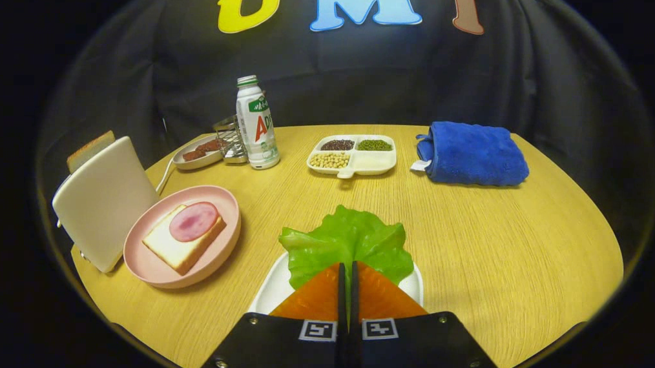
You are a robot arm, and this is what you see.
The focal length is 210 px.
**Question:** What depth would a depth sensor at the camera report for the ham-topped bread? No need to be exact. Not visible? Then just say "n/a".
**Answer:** 204 millimetres

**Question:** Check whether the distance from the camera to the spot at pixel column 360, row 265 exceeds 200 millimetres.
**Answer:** no

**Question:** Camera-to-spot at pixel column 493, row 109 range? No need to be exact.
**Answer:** 531 millimetres

